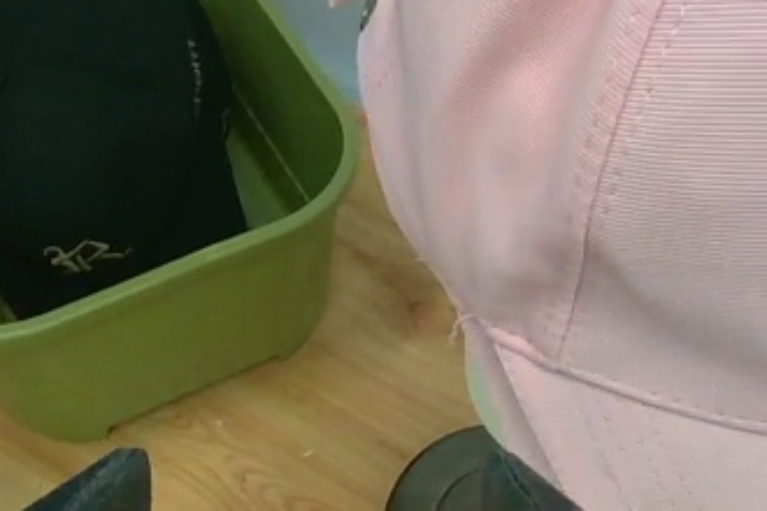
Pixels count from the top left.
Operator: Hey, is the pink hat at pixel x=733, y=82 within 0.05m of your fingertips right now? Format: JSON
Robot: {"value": false}
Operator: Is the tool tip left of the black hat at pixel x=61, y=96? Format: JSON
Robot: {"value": false}
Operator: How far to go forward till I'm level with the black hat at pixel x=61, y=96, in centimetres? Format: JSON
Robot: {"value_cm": 32.9}
